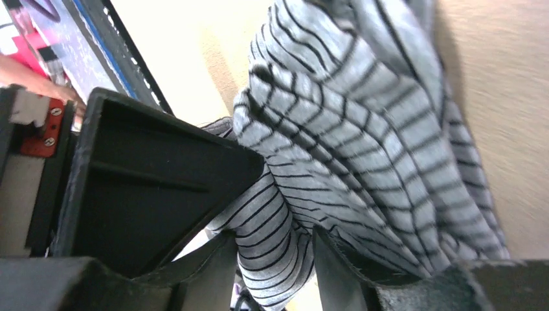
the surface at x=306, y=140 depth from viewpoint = 4 inches
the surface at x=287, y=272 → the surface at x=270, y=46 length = 4 inches
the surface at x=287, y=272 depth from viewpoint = 6 inches
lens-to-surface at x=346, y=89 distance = 3 inches
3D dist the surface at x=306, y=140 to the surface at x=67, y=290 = 3 inches
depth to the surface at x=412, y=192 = 3 inches
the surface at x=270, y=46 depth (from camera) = 4 inches
